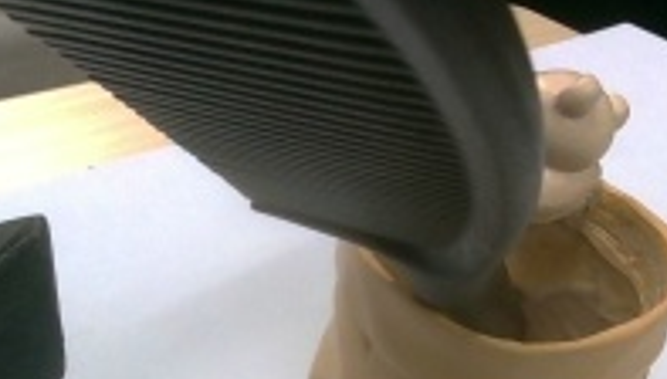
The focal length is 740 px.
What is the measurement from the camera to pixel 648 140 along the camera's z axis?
0.381 metres

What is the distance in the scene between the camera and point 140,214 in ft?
0.889

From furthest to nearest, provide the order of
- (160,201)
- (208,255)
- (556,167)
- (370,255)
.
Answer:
(160,201) → (208,255) → (556,167) → (370,255)

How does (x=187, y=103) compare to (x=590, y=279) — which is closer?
(x=187, y=103)

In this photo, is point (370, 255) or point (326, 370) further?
point (326, 370)

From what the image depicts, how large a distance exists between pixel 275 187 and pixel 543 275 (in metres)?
0.114

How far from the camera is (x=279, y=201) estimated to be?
0.361 feet

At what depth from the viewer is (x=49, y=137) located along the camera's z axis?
0.337 m

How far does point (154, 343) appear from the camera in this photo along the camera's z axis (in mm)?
221

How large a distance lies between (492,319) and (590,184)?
53mm

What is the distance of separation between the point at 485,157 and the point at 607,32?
0.477m

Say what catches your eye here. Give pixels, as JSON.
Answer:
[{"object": "black plastic comb", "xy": [279, 11]}]

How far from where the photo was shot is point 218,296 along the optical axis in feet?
0.792

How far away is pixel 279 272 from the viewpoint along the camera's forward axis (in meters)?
0.255

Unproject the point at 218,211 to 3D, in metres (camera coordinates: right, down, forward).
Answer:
(-0.044, 0.008, 0.279)

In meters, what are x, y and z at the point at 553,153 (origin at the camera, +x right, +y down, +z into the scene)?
(0.051, -0.008, 0.172)

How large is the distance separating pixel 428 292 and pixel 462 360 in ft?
0.053

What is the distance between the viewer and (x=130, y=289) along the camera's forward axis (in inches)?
9.39
